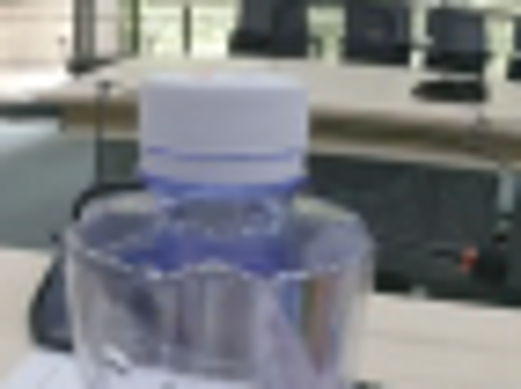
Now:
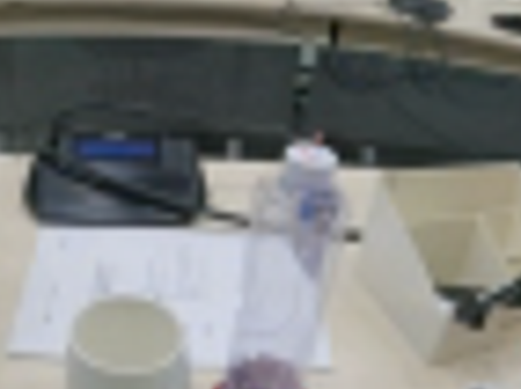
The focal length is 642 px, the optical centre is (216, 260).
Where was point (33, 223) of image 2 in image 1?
[25, 346]
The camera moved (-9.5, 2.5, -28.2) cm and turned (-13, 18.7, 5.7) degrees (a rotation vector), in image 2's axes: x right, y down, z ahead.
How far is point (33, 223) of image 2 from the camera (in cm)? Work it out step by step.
Match in image 1: (25, 346)
Lens distortion: too large to triangulate
Depth by eye ≈ 70.5 cm
